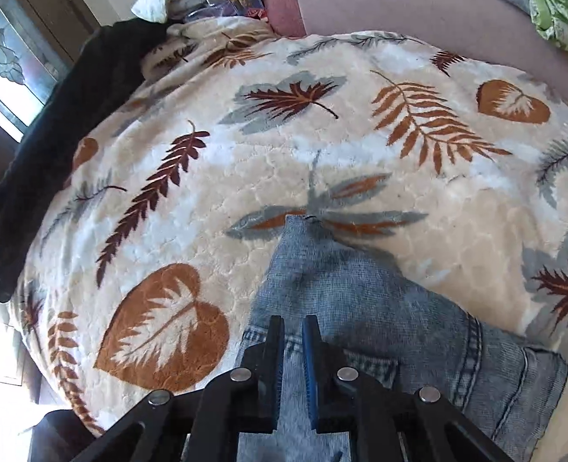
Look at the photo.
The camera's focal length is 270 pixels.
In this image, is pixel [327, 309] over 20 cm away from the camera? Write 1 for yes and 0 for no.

0

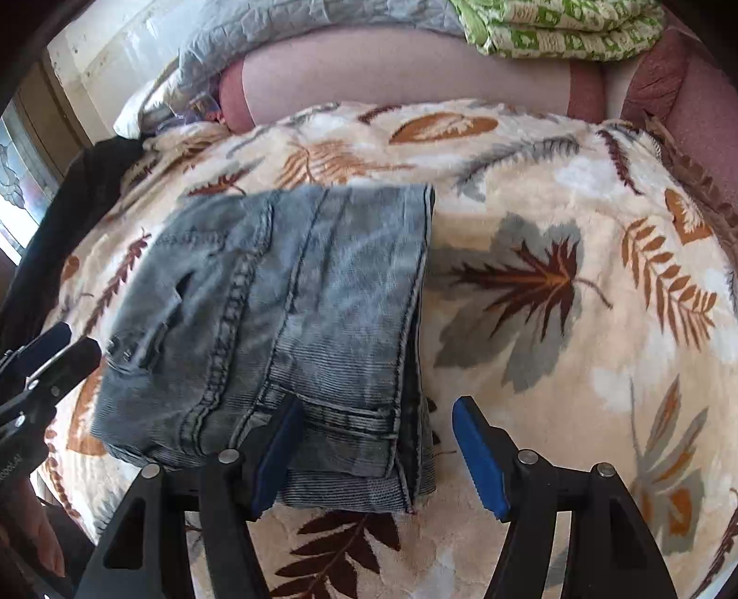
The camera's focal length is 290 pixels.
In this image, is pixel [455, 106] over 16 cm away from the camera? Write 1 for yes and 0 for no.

1

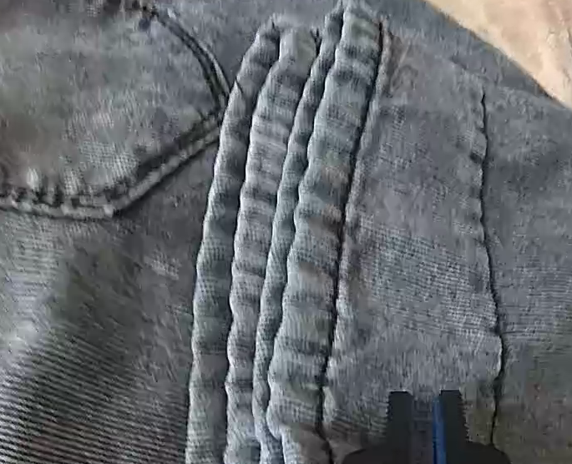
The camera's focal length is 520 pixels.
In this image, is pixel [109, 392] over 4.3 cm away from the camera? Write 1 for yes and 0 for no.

1

